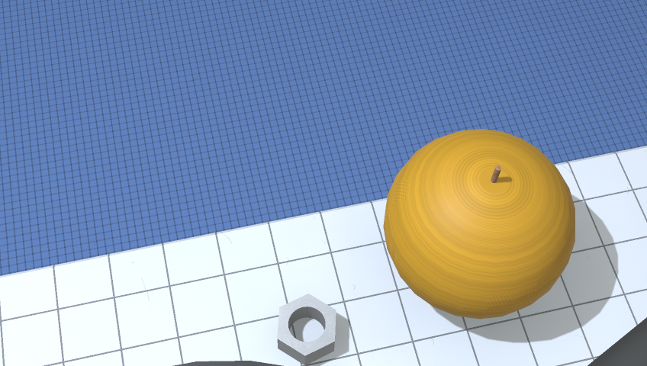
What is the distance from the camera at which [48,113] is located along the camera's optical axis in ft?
4.563

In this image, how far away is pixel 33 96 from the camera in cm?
140.5

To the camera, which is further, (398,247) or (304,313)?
(304,313)

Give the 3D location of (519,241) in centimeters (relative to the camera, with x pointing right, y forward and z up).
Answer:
(7.9, 37.4, -2.4)

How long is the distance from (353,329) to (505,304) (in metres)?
0.076

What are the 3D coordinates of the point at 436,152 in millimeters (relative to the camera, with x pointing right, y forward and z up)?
(48, 396, 13)

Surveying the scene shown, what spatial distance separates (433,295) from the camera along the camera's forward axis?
39.4cm

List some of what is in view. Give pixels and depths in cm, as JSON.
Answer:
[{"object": "nut", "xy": [306, 310], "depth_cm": 42.3}]

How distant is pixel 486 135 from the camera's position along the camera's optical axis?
39.8 cm

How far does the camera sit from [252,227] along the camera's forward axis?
0.453 metres

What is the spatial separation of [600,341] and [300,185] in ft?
3.040

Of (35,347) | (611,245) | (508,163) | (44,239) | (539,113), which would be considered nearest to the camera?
(508,163)

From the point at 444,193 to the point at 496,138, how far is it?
0.037 meters

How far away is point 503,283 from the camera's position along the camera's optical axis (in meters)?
0.379

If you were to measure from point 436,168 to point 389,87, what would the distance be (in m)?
1.048

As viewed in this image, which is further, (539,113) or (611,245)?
(539,113)

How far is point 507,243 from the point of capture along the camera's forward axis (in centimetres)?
37.3

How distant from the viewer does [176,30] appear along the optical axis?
147.2cm
